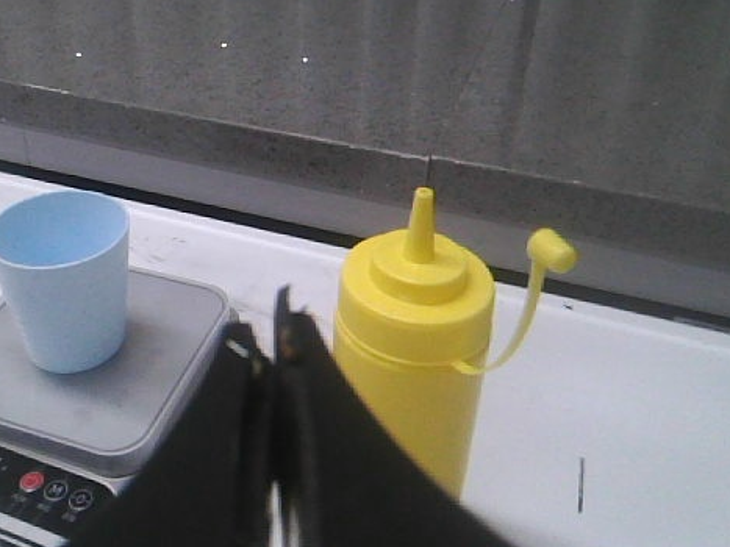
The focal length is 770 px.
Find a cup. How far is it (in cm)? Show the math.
Pixel: (58, 244)
Edges: (57, 191), (57, 372)
Apparent span = 372 - 191 = 181 px
Physical span: about 10.0 cm
Depth = focal length * physical span / apparent span = 770 * 10.0 / 181 = 42.5 cm
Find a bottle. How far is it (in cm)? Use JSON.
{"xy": [415, 296], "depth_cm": 29.1}
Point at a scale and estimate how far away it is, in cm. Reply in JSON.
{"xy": [8, 450], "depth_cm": 40.1}
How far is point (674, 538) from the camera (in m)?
0.387
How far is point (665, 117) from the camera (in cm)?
59.8
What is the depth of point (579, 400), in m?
0.467
